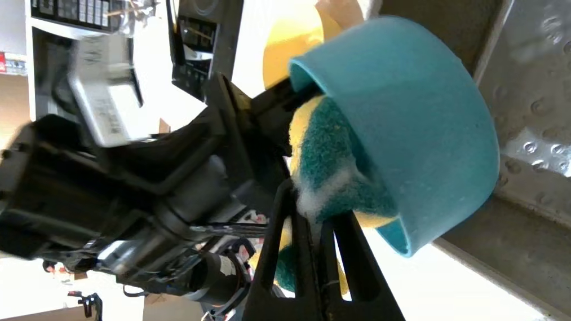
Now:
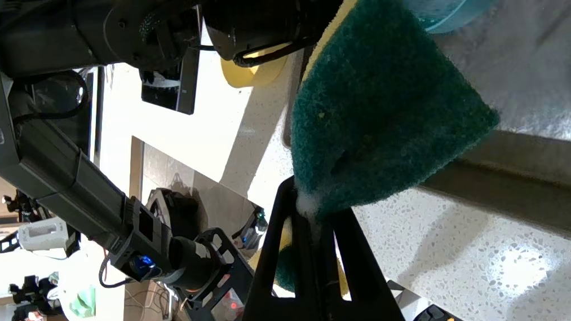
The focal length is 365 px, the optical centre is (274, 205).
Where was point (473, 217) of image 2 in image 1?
out of view
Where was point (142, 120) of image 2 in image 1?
[170, 104]
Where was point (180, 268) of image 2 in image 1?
[203, 288]
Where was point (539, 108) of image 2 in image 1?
out of view
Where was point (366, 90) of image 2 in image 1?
moved
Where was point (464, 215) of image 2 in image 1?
out of view
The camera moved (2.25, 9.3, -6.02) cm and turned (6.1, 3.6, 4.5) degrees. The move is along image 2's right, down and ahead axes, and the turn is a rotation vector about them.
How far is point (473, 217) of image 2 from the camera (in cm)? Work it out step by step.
In image 1: out of view, so can't triangulate
Depth by eye ≈ 30.6 cm
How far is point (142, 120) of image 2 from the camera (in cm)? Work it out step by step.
In image 1: (170, 104)
Lens distortion: small
Without the rotation = (170, 104) rotated by (-6.1, -3.6, -4.5) degrees = (141, 152)
Disparity in y = 152 - 120 = 32 px
Pixels from centre = 152 - 205 = -53 px
Depth = (focal length × move down - pixels from centre × move ahead) / disparity = (365 × 9.3 - (-53) × (-6.02)) / 32 = (3394.5 - 319.06) / 32 = 3075.44 / 32 = 96.1 cm
